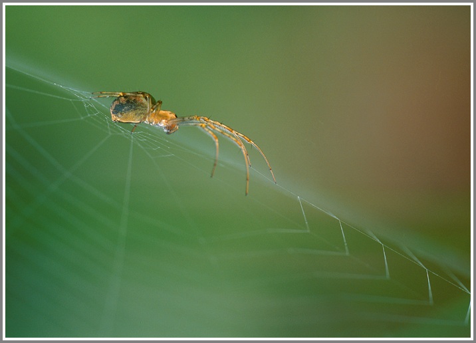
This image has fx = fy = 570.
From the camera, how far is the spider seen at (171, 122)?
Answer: Around 6.4 centimetres.
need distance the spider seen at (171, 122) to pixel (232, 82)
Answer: The distance is about 0.8 centimetres.
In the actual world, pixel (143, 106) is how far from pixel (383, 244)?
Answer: It's about 3.0 centimetres.
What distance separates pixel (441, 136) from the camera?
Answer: I'd say 6.7 centimetres.
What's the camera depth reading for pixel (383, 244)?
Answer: I'd say 6.1 centimetres.
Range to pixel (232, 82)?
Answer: Approximately 6.5 centimetres.
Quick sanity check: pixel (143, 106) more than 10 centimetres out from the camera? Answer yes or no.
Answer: No.
